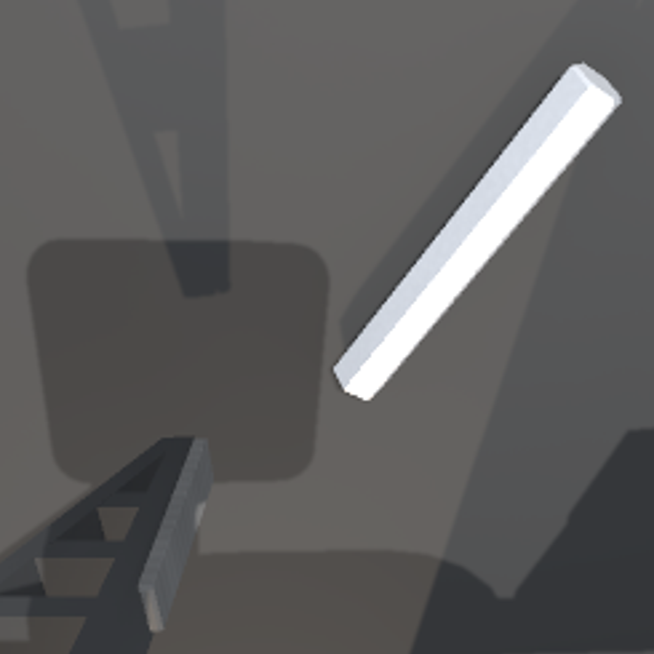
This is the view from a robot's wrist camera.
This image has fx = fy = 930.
Prompt: How far is point (249, 204) from where the picture was taken?
Response: Around 111 mm.

Prompt: How far is point (124, 137) from where the picture was taken?
Response: Around 107 mm.

Prompt: How far is point (521, 86) from where the picture was taken?
Response: Around 100 mm.

Prompt: How far is point (302, 364) from where the picture was taken?
Response: Around 126 mm.

Prompt: How far is point (556, 84) from where the picture was taken?
Response: Around 99 mm.

Prompt: How far is point (508, 380) from where the picture was taken?
Response: Around 126 mm.

Prompt: Give me the range from the camera to point (425, 49).
Response: Around 98 mm.

Prompt: Point (556, 84) and point (124, 137): distance?
Response: Around 48 mm.

